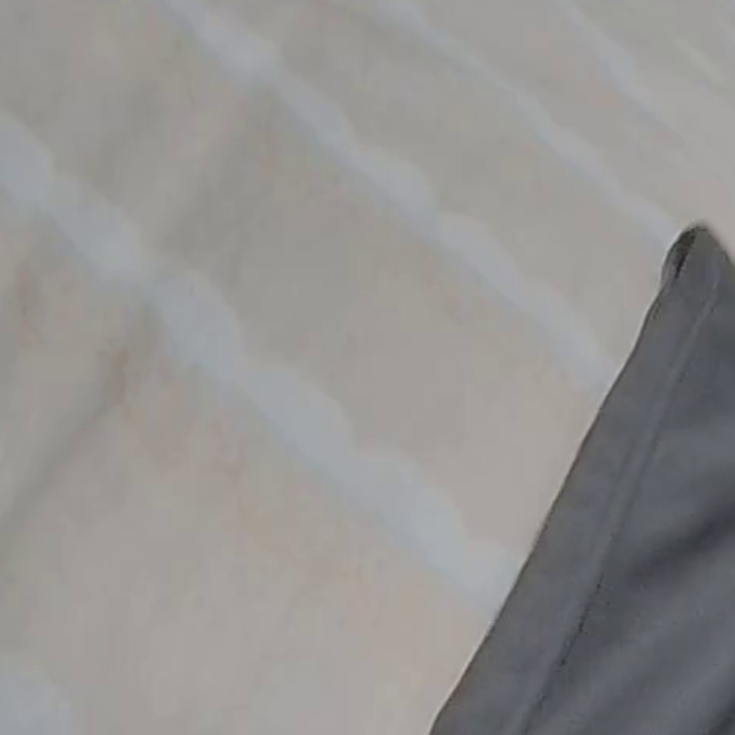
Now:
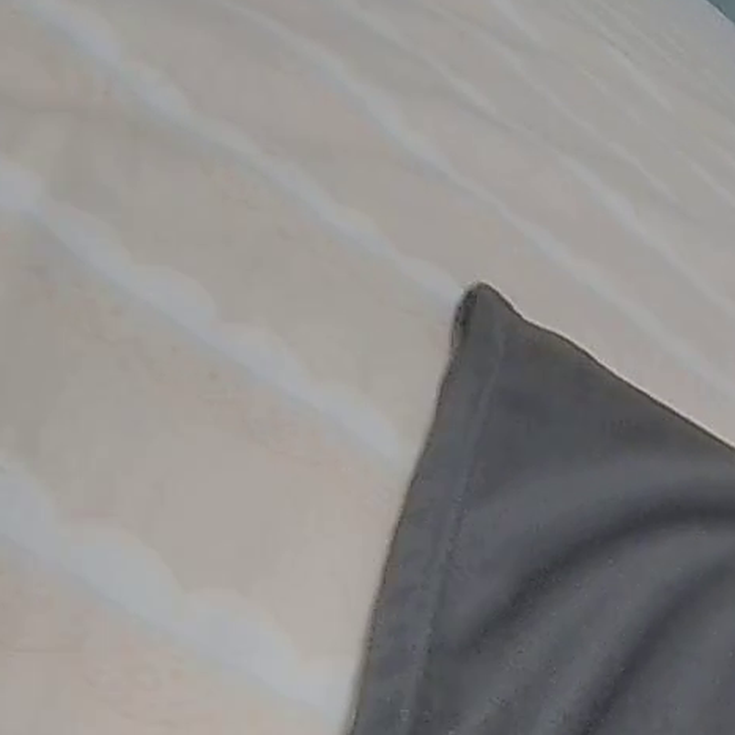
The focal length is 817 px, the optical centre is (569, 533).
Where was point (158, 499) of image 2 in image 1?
[348, 353]
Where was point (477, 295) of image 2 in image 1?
[696, 235]
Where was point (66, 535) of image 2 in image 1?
[248, 365]
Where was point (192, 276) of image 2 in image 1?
[413, 162]
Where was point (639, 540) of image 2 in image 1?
out of view
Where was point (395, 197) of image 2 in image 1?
[619, 137]
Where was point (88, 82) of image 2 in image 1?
out of view
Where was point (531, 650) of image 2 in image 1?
[710, 587]
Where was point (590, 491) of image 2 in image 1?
out of view
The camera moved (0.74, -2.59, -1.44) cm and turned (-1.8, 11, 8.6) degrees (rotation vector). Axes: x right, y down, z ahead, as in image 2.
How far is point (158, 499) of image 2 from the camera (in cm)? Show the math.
Same point in image 1: (348, 353)
Lens distortion: too large to triangulate
Depth ≈ 16.8 cm
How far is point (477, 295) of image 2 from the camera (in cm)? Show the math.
Same point in image 1: (696, 235)
Lens distortion: too large to triangulate
Depth ≈ 27.4 cm
